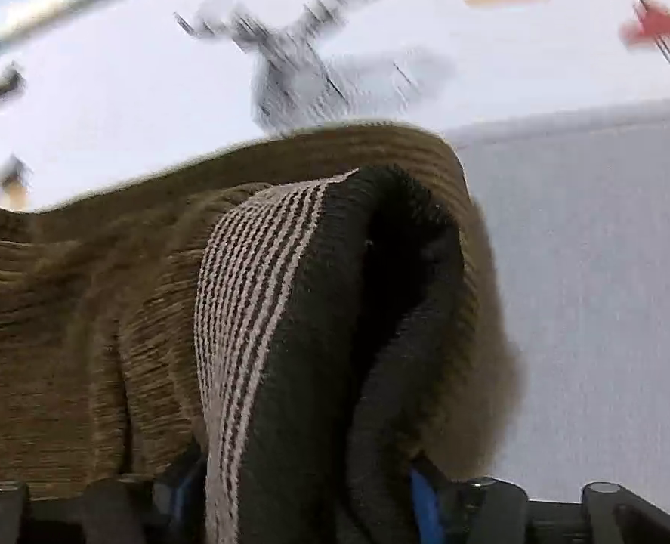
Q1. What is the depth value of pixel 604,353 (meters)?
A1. 0.209 m.

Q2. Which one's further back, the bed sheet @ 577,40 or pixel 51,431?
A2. The bed sheet @ 577,40.

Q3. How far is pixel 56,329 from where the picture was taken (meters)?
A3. 0.198 m.

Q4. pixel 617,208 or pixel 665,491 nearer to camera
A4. Pixel 665,491.

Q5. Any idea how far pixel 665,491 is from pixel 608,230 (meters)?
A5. 0.117 m.

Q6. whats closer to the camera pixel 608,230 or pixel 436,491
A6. Pixel 436,491.

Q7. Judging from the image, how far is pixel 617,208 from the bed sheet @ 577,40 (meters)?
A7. 0.128 m.

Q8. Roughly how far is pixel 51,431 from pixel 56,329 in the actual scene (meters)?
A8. 0.040 m.

